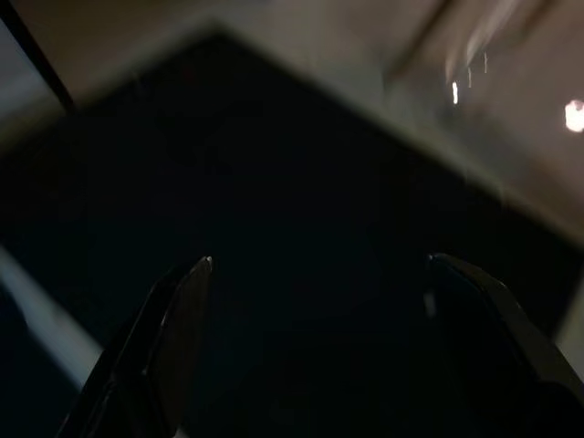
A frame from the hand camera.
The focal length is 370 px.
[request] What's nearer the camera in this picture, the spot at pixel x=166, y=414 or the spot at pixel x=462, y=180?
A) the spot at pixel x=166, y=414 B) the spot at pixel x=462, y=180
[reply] A) the spot at pixel x=166, y=414
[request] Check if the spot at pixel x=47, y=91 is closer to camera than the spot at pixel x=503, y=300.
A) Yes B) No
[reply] B) No
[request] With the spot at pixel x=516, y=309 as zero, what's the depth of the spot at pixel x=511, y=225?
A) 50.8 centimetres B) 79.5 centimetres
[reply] B) 79.5 centimetres
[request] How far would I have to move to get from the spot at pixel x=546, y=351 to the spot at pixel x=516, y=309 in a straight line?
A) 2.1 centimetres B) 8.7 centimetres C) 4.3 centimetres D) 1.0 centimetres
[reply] D) 1.0 centimetres
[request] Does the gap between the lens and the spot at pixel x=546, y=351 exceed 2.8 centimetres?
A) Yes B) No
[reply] A) Yes
